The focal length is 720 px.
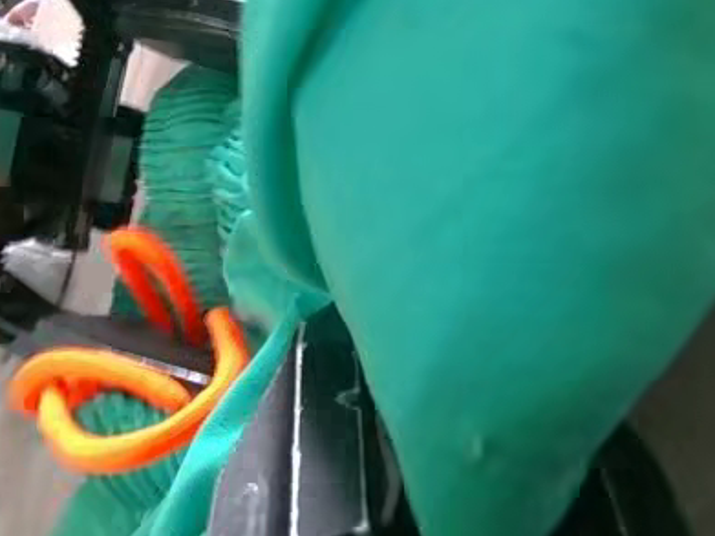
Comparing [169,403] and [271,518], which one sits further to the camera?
[169,403]

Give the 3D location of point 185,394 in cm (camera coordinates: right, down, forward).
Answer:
(-3.4, 2.5, 14.3)

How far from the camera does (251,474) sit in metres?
0.07

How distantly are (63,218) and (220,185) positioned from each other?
5.7cm

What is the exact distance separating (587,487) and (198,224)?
0.13 m

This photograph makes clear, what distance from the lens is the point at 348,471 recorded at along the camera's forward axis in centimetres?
6.4

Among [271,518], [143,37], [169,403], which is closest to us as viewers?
[271,518]

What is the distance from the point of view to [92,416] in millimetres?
155

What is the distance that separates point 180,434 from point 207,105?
0.08 meters

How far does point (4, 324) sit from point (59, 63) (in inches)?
2.77

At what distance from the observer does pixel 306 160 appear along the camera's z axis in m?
0.07

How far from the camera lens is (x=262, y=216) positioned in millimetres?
77

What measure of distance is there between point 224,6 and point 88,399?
0.09m

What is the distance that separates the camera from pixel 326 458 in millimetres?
64

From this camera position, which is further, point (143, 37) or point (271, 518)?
point (143, 37)

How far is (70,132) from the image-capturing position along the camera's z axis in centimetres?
18.5

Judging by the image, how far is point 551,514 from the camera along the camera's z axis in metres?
0.06

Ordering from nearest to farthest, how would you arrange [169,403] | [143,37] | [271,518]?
[271,518] < [169,403] < [143,37]

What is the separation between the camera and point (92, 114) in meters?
0.19

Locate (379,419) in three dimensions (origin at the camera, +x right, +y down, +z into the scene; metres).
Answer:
(0.002, 0.014, 0.068)

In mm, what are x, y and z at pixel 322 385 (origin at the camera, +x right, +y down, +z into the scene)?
(-3, 11, 71)
